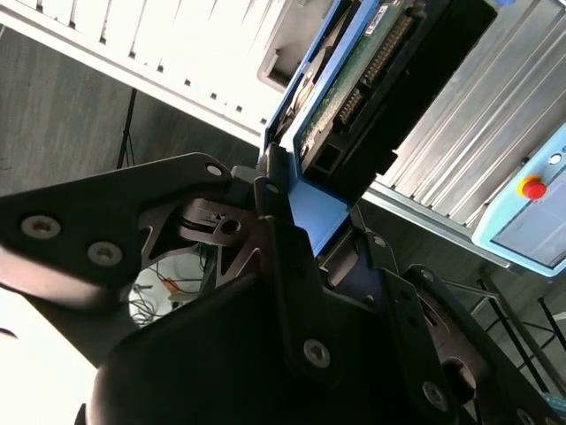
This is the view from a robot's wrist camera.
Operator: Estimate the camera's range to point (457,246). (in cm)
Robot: 166.0 cm
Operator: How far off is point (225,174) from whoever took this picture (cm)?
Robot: 11.0 cm
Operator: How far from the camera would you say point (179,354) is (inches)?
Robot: 2.4 in
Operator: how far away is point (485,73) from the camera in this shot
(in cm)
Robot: 48.4 cm
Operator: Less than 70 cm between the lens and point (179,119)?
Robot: No
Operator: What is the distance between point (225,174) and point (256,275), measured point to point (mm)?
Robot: 39 mm
